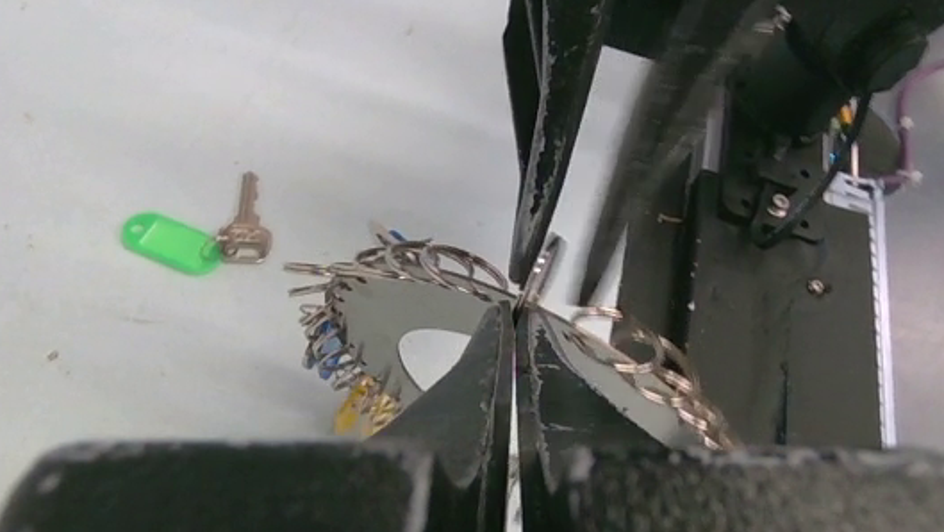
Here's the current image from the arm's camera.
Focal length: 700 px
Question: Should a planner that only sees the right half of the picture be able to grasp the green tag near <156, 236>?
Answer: No.

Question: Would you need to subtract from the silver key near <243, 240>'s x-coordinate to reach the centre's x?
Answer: No.

